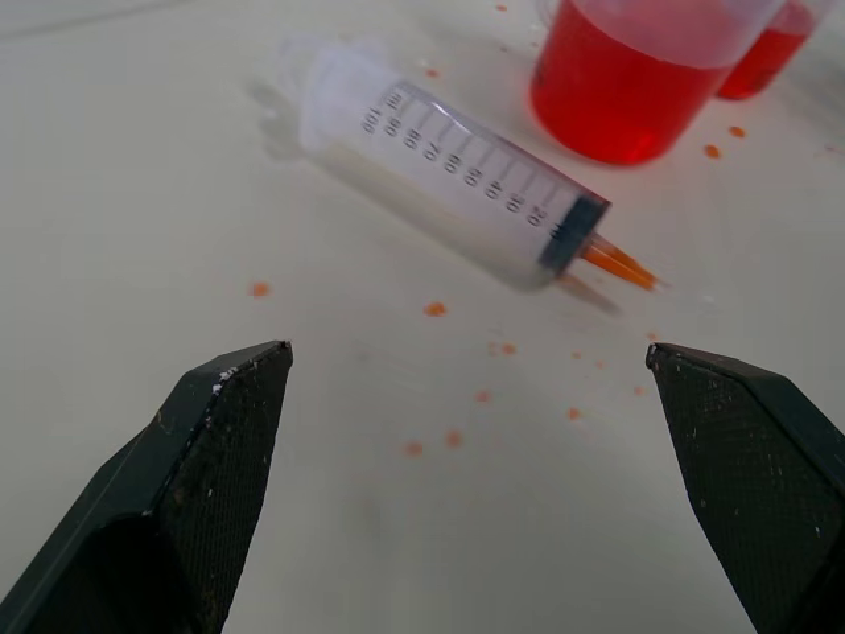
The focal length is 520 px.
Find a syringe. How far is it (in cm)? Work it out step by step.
Location: (449, 178)
Edge pixels: (429, 231), (492, 132)
Size in the image = √((492 - 429)² + (231 - 132)²) = 117 px
Real size ≈ 4.6 cm
Distance from the camera = focal length · real size / size in the image = 520 · 4.6 / 117 = 20.4 cm
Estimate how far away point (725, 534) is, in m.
0.08
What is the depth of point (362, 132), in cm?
21.2
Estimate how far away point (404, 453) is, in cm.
14.6
